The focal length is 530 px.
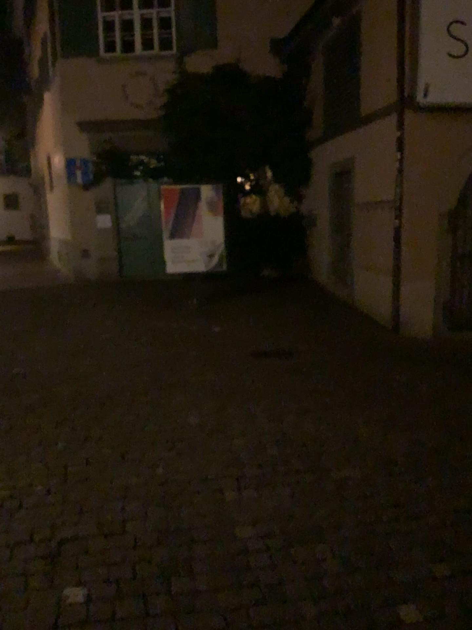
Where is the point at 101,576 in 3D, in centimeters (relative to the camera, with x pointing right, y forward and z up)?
(-56, 222, -112)

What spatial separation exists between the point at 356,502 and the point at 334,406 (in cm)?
147

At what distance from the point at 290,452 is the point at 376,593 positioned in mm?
1292

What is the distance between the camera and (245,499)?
287 cm

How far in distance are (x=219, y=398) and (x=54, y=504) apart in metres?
1.87

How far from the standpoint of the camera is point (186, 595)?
2137mm

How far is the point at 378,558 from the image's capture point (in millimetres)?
2414

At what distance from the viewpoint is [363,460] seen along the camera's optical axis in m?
3.37

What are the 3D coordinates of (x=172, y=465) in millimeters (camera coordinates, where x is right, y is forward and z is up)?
(-381, 3223, -951)

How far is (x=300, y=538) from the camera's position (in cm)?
254

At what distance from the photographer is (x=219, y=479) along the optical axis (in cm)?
307

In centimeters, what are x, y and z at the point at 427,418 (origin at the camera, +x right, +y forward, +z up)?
(148, 407, -84)

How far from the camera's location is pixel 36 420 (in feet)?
12.7

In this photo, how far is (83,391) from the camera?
4.50 metres

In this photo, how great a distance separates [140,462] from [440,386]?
2.92 meters

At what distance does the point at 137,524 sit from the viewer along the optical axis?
2.60 metres

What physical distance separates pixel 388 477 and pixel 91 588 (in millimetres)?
1800
